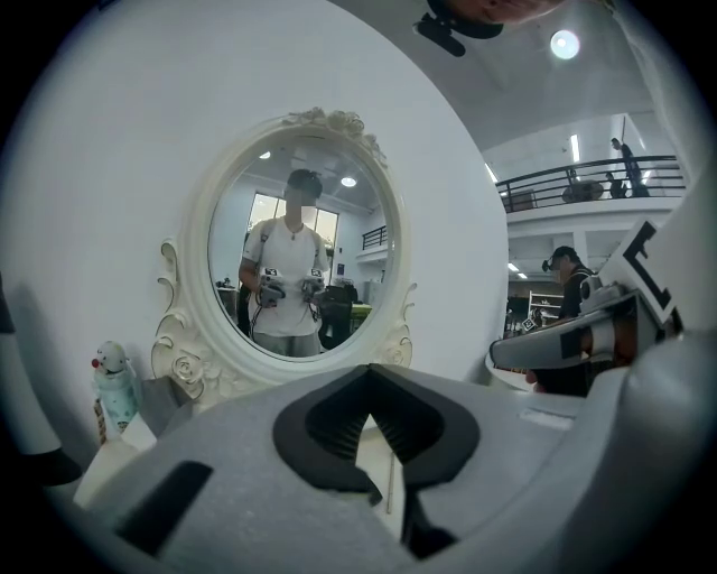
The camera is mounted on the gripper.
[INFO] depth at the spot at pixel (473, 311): 83.6 centimetres
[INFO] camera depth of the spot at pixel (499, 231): 116.0 centimetres
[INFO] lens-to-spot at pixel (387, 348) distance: 45.9 centimetres
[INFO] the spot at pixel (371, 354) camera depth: 43.3 centimetres
